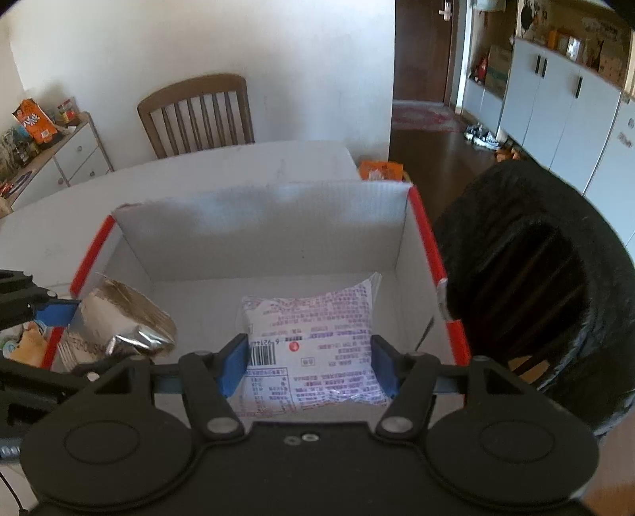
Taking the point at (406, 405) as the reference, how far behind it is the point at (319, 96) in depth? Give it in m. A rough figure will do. 0.93 m
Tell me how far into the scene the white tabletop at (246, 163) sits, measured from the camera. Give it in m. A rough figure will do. 0.46 m
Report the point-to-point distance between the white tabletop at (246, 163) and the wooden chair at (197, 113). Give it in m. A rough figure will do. 0.78 m
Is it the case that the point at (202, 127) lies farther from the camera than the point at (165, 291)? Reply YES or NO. YES
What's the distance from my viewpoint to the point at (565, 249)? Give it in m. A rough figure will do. 0.36 m
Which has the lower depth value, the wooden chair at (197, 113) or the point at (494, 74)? The wooden chair at (197, 113)
